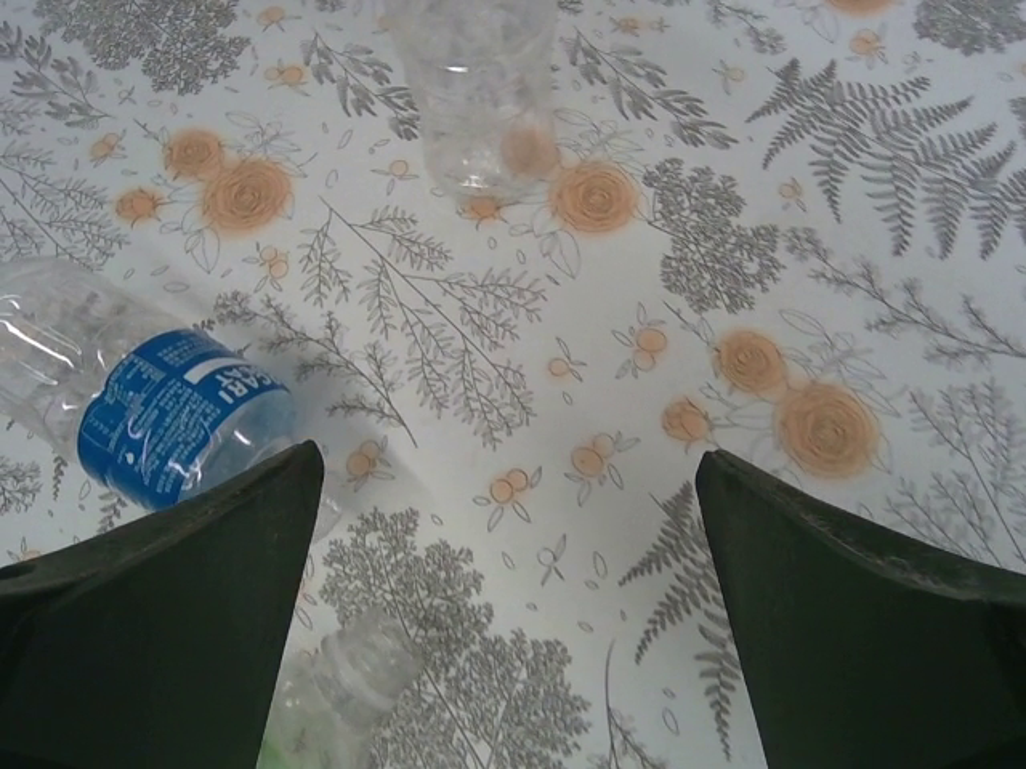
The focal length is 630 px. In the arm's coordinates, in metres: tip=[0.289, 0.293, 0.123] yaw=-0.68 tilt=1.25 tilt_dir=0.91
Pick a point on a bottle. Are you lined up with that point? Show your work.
Bottle: pixel (130, 391)
Spot straight below the gripper: (529, 532)
Error right in the image: about -0.134 m
Error up in the image: about 0.038 m
Image right, in the arm's axes = (cos(yaw), sin(yaw)) = (cos(-0.68), sin(-0.68)) = (0.778, -0.629)
Image up, in the arm's axes = (-sin(yaw), cos(yaw)) = (0.629, 0.778)
Move = error right * image right + error up * image up = -0.134 * (0.778, -0.629) + 0.038 * (0.629, 0.778) = (-0.080, 0.114) m
New position = tip + move = (0.289, 0.293) + (-0.080, 0.114) = (0.209, 0.407) m
Length of the move = sqrt((-0.080)^2 + 0.114^2) = 0.139 m
Lined up (within 0.02 m)? 0.139 >= 0.02, so no
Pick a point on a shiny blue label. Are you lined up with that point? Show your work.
Shiny blue label: pixel (165, 399)
Spot straight below the gripper: (529, 532)
Error right in the image: about -0.121 m
Error up in the image: about 0.035 m
Image right, in the arm's axes = (cos(yaw), sin(yaw)) = (cos(-0.68), sin(-0.68)) = (0.778, -0.629)
Image up, in the arm's axes = (-sin(yaw), cos(yaw)) = (0.629, 0.778)
Move = error right * image right + error up * image up = -0.121 * (0.778, -0.629) + 0.035 * (0.629, 0.778) = (-0.072, 0.103) m
New position = tip + move = (0.289, 0.293) + (-0.072, 0.103) = (0.217, 0.396) m
Length of the move = sqrt((-0.072)^2 + 0.103^2) = 0.126 m
Lined up (within 0.02 m)? 0.126 >= 0.02, so no
